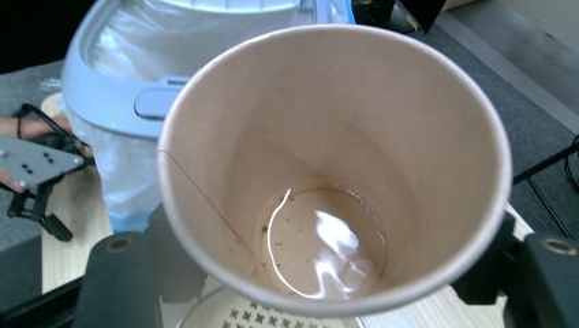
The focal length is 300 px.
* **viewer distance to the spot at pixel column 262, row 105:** 10.9 cm
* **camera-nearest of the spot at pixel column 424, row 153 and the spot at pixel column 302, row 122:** the spot at pixel column 424, row 153
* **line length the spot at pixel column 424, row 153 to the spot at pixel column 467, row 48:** 179.6 cm
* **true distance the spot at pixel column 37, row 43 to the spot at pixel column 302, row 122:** 153.2 cm
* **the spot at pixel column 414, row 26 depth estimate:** 157.5 cm
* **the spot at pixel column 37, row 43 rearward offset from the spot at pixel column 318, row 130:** 104.6 cm
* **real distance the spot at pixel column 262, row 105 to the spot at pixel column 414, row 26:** 176.4 cm
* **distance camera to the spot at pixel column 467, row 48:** 153.8 cm
